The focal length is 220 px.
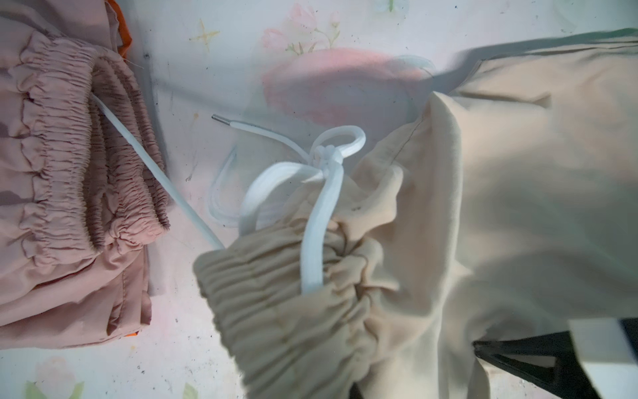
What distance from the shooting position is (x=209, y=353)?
235 millimetres

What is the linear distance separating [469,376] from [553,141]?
236 mm

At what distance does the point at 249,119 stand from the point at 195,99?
0.056 m

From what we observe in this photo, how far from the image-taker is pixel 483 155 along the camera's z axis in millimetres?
223

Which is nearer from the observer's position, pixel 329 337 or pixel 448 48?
pixel 329 337

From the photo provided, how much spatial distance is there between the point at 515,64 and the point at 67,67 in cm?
36.7

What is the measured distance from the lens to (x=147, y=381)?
0.233 meters

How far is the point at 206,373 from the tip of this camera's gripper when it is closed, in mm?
208

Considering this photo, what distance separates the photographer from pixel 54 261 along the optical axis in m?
0.156

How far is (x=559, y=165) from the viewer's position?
23.0 centimetres

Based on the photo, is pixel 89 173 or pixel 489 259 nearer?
pixel 89 173

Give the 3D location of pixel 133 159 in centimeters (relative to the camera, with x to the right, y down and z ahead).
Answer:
(-15.0, -4.5, 18.9)

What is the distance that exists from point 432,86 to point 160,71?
28.0 cm

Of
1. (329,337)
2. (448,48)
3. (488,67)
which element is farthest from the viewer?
(448,48)

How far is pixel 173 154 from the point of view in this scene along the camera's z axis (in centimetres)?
22.6

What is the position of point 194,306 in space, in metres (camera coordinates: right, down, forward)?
(-0.121, 0.088, 0.232)

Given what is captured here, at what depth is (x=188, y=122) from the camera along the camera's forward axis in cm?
22.6

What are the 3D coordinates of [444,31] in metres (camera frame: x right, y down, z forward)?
(0.141, -0.183, 0.237)

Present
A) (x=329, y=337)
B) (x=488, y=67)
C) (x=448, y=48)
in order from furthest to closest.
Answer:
(x=448, y=48)
(x=488, y=67)
(x=329, y=337)

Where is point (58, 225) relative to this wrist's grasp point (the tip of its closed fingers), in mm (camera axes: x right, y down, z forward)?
(-172, -46, 59)

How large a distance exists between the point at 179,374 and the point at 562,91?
0.470 metres

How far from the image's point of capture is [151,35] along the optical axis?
221 millimetres

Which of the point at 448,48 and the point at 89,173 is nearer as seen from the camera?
the point at 89,173

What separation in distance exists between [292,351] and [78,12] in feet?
0.945

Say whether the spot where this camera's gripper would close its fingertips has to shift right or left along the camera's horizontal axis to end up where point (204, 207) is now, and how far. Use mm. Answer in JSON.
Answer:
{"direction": "left", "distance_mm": 108}

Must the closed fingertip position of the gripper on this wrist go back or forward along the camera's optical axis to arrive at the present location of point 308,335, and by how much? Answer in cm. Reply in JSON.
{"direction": "back", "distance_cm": 2.0}

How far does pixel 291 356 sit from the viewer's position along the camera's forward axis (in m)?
0.072
